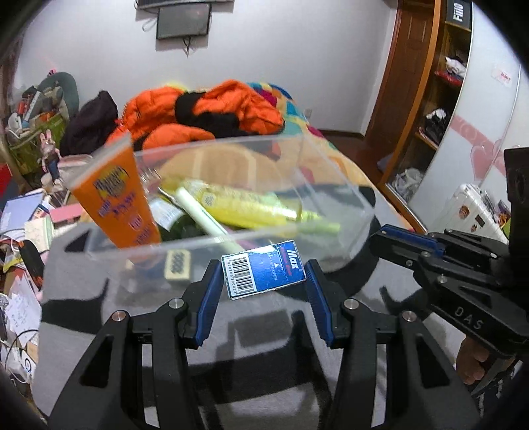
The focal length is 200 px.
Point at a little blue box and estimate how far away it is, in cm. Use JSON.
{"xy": [263, 270], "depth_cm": 11.7}
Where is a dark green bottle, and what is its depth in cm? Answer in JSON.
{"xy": [175, 218], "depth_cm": 18.9}
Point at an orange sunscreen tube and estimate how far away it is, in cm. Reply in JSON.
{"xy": [121, 201], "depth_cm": 12.2}
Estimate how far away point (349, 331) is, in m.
0.063
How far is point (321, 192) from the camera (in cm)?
25.5
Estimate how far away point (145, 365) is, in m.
0.120
